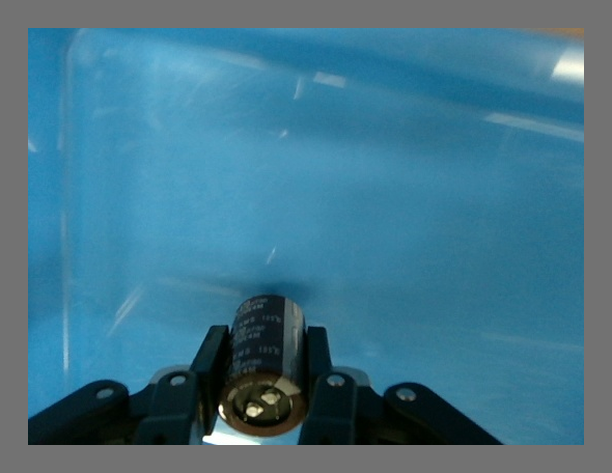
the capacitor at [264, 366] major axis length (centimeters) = 4.9
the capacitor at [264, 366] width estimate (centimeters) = 2.5
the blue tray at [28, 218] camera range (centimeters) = 15.1
